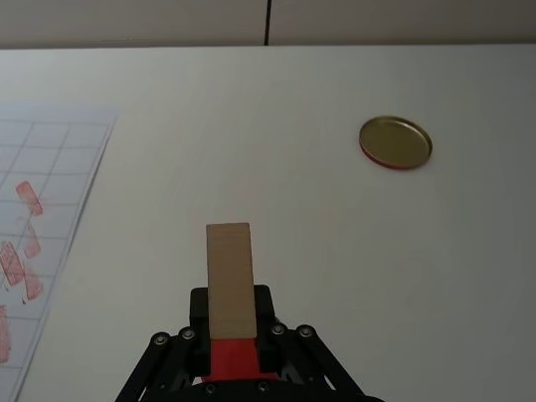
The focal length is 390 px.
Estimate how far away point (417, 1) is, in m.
0.38
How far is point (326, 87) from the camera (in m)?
0.39
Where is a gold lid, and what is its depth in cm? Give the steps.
Position in the image: (394, 142)
Opposite edges: (359, 135), (432, 150)
Size in pixels = sqrt((432 - 359)**2 + (150 - 135)**2) = 75 px
Physical size ~ 6.3 cm
Distance = focal length * physical size / size in pixels = 390 * 6.3 / 75 = 32.8 cm
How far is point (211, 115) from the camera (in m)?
0.37
